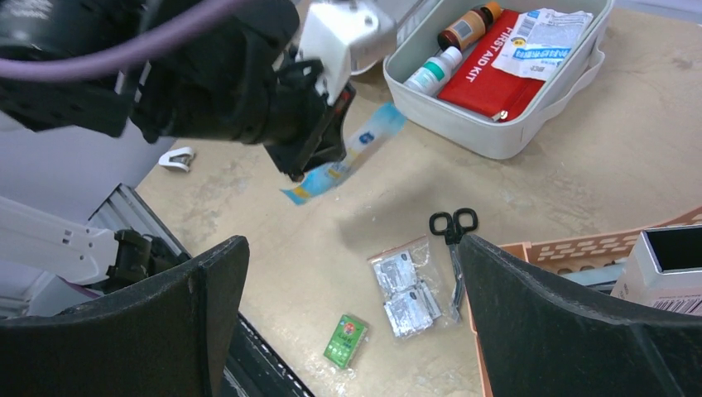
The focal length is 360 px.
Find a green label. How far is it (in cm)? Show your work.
Location: (349, 331)
Edges: (334, 362), (355, 319)
Span in the image = √((355 − 334)² + (362 − 319)²) = 48 px
True span ≈ 5.8 cm
Depth = focal length × true span / span in the image = 360 × 5.8 / 48 = 43.5 cm
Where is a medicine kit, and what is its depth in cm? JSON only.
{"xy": [488, 136], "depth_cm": 45.1}
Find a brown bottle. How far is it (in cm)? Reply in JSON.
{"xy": [466, 29], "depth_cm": 54.7}
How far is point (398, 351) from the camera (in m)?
0.445
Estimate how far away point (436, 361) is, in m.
0.426
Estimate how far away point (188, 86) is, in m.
0.218
